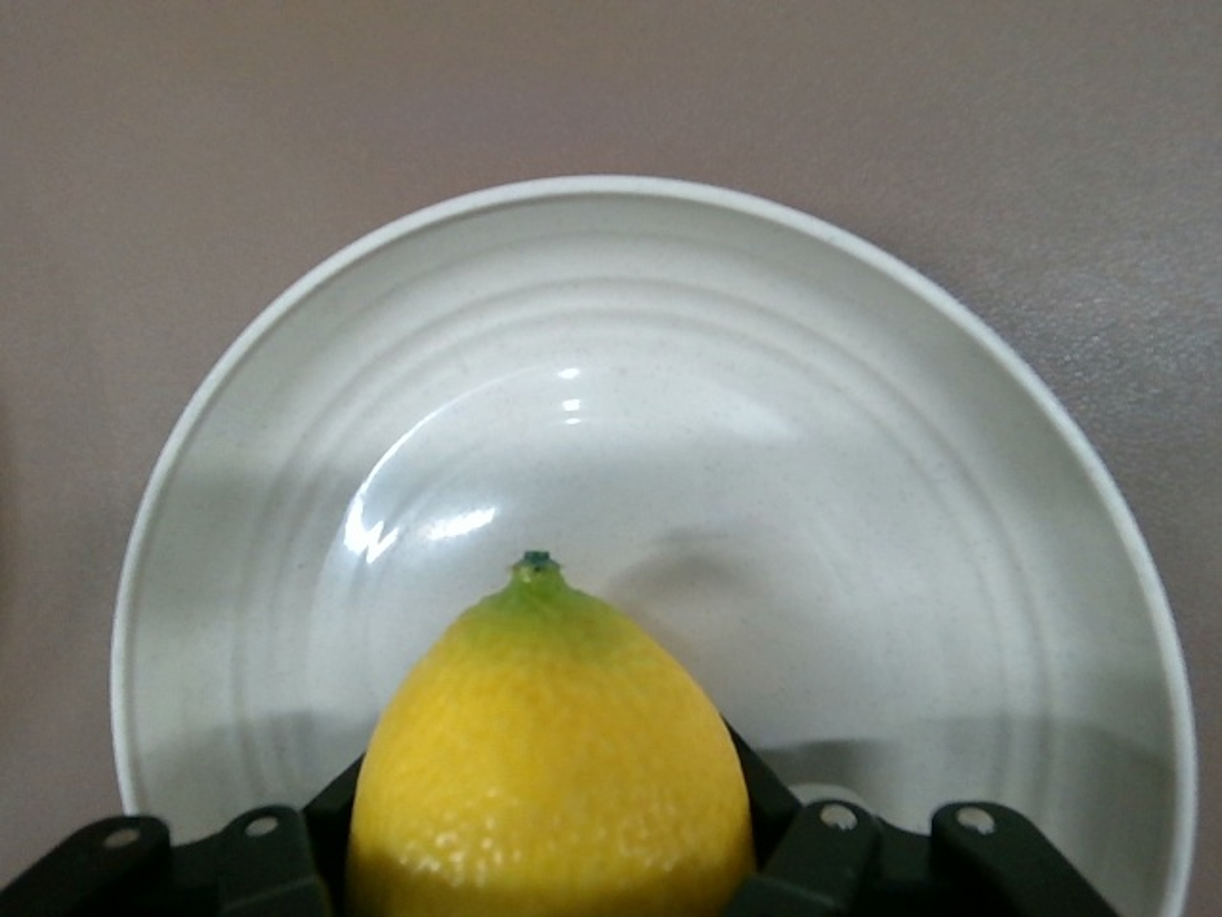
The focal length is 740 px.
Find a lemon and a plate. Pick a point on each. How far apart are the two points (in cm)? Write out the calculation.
Lemon: at (554, 767), depth ~ 9.7 cm
Plate: at (860, 497), depth ~ 13.8 cm
Gap in the image plane ~ 6.3 cm
Depth gap = 13.8 - 9.7 = 4.1 cm
Total distance = sqrt(gap in the image plane**2 + depth gap**2) = sqrt(6.3**2 + 4.1**2) = 7.5 cm
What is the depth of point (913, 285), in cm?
12.8
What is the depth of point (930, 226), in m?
0.144
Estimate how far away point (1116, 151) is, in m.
0.136
